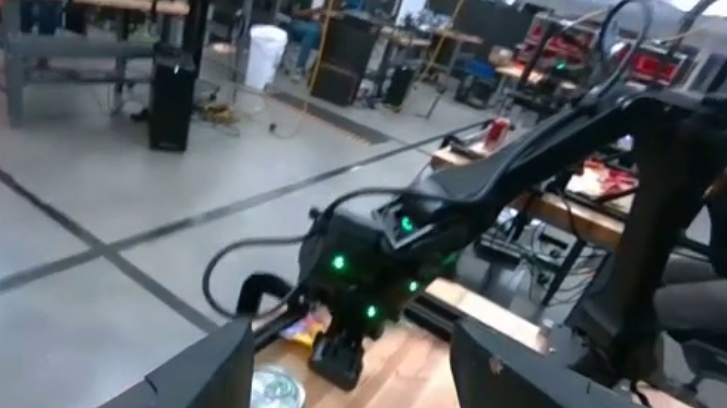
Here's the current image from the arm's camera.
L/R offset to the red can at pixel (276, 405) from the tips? 0.04 m left
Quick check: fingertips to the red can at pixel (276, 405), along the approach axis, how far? 0.21 m
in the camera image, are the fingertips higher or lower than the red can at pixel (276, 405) higher
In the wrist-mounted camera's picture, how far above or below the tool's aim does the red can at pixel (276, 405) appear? 0.18 m down
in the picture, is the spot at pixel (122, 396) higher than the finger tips no
